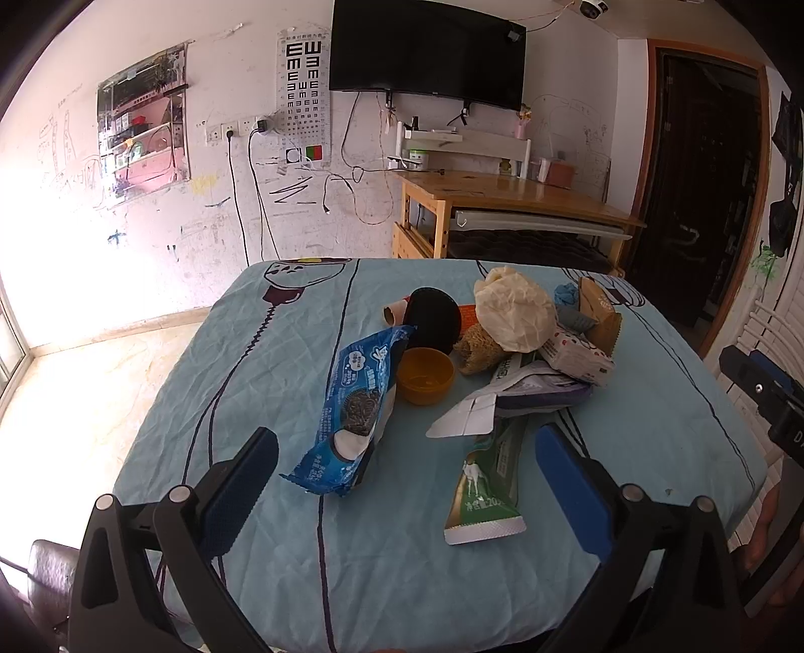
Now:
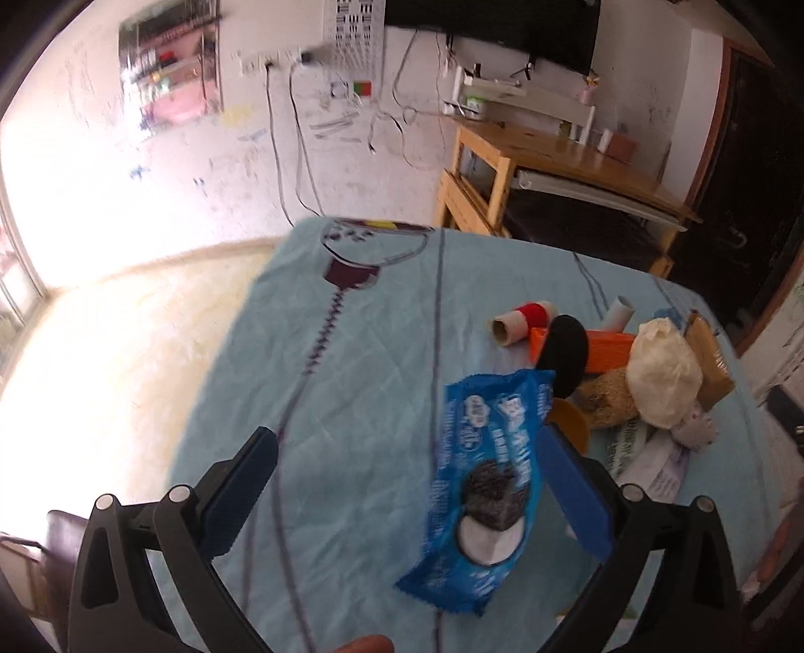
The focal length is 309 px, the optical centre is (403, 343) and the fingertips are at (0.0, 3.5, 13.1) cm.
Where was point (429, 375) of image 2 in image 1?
[332, 350]
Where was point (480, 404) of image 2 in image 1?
[359, 356]
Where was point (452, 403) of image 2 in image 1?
[340, 359]
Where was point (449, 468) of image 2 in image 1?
[332, 399]
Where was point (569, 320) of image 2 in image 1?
[430, 291]
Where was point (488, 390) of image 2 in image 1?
[365, 346]
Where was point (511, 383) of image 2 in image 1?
[380, 337]
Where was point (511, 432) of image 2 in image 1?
[380, 370]
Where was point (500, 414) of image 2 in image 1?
[373, 360]
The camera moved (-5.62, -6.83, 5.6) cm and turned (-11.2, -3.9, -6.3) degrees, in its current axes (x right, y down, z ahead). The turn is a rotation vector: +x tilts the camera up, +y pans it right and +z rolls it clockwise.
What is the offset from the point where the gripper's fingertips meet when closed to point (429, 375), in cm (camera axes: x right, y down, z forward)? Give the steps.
In image 1: (332, 350)
Lens distortion: small
Corrected for the turn = (332, 350) rotated by (11.2, 3.9, 6.3) degrees = (356, 283)
Parallax in y = 283 − 375 = -92 px
Pixels from centre = 283 − 343 = -60 px
Depth = (focal length × move down − pixels from centre × move ahead) ÷ parallax = (309 × (-6.83) − (-60) × 5.6) ÷ (-92) = (-2110.47 − (-336)) ÷ (-92) = -1774.47 ÷ (-92) = 19.3 cm
Right of the camera = (x − centre x) × depth ÷ focal length = (429 − 403) × 19.3 ÷ 309 = 1.6 cm
Down from the camera = (y − centre y) × depth ÷ focal length = (375 − 343) × 19.3 ÷ 309 = 2.0 cm
Offset = (right, down, depth) − fingertips = (1.6, 2.0, 19.3) − (0.0, 3.5, 13.1) = (1.6, -1.5, 6.2) cm
If I closed now, would that point be between the fingertips? no
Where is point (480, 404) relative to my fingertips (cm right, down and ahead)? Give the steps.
In image 1: (359, 356)
Lens distortion: small
Corrected for the turn = (359, 356) rotated by (11.2, 3.9, 6.3) degrees = (382, 292)
Parallax in y = 292 − 404 = -112 px
Pixels from centre = 292 − 343 = -51 px
Depth = (focal length × move down − pixels from centre × move ahead) ÷ parallax = (309 × (-6.83) − (-51) × 5.6) ÷ (-112) = (-2110.47 − (-285.6)) ÷ (-112) = -1824.87 ÷ (-112) = 16.3 cm
Right of the camera ≈ 4.2 cm
Down from the camera ≈ 3.3 cm
Offset = (right, down, depth) − fingertips = (4.2, 3.3, 16.3) − (0.0, 3.5, 13.1) = (4.2, -0.2, 3.2) cm
If I closed now, would that point be between the fingertips? no
